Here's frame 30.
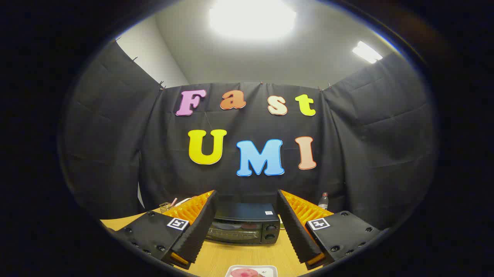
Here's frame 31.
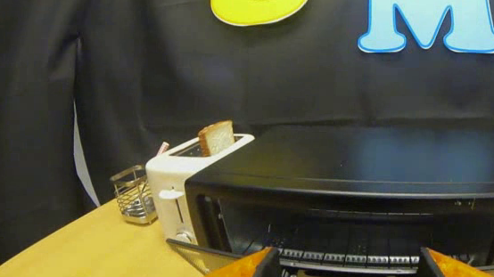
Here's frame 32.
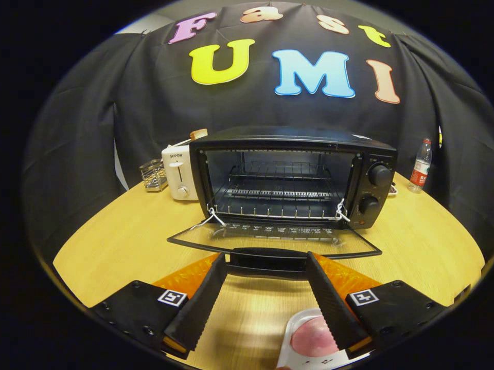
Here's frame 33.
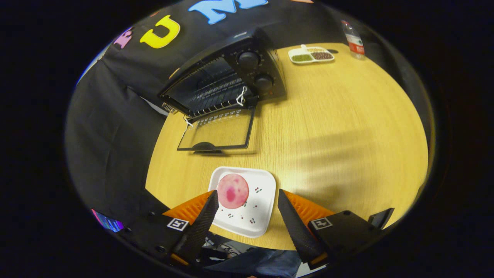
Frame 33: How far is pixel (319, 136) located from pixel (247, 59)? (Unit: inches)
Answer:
about 7.9 inches
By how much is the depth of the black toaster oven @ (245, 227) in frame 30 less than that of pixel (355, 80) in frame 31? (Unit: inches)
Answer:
10.1 inches
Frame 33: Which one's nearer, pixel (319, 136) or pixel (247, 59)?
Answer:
pixel (247, 59)
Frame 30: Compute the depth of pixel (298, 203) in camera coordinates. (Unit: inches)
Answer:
about 4.2 inches
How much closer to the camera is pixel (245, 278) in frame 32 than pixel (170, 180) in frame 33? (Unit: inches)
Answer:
7.1 inches
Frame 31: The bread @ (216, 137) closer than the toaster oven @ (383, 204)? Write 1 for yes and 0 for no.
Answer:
0
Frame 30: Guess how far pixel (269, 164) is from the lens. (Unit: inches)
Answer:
about 36.1 inches
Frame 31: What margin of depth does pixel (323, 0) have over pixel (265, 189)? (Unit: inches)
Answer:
about 15.9 inches
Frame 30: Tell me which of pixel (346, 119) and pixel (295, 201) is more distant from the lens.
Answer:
pixel (346, 119)
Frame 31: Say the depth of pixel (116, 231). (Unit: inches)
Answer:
about 19.7 inches
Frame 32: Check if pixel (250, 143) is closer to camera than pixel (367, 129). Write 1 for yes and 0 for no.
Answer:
1
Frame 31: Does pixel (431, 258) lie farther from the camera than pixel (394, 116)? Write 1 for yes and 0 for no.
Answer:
0
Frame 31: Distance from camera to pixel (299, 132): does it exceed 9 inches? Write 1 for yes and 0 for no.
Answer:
1
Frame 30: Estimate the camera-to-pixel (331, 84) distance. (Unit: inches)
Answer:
about 46.6 inches
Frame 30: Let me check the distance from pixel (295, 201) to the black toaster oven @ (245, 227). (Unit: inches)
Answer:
about 15.2 inches
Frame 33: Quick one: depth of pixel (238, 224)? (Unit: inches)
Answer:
about 8.3 inches
